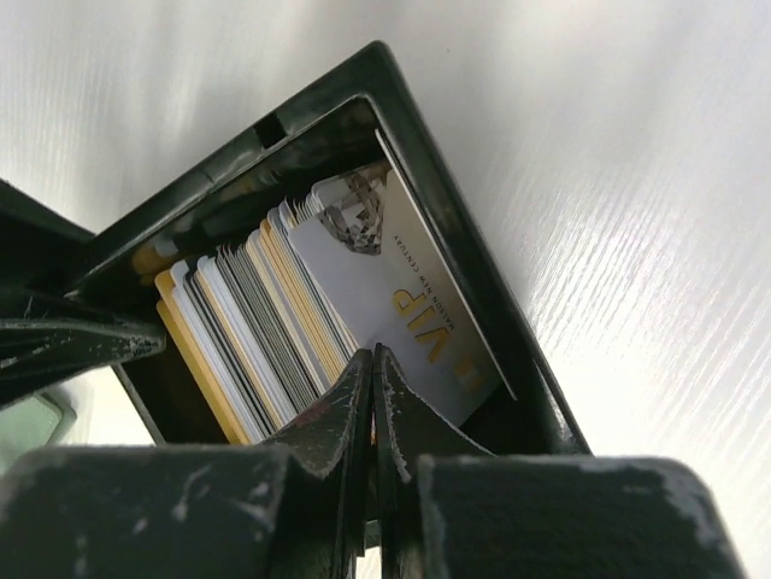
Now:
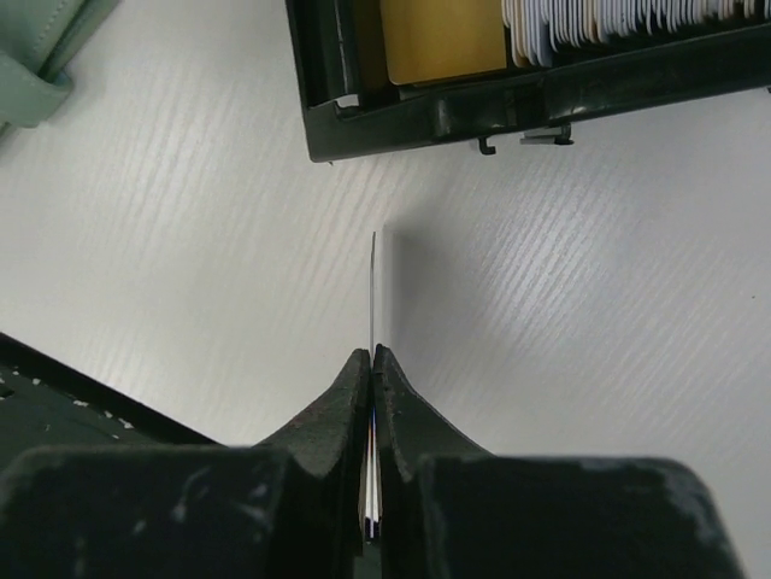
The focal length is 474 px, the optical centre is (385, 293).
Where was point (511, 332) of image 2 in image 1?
out of view
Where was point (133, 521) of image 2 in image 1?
on the gripper
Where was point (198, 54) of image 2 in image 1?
hidden
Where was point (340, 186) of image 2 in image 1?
hidden
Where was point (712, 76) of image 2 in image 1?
moved
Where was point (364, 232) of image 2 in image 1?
hidden
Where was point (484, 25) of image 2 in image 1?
hidden
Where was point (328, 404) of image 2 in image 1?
on the gripper
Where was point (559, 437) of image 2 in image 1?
out of view
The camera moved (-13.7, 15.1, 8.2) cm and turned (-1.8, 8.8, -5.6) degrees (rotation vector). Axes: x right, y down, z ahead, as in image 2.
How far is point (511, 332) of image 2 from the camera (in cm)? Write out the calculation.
Match in image 1: out of view, so can't triangulate
Depth by eye ≈ 18.0 cm
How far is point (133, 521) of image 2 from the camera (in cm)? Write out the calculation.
Match in image 1: it moves with the camera, so can't triangulate
Depth by eye ≈ 3.0 cm
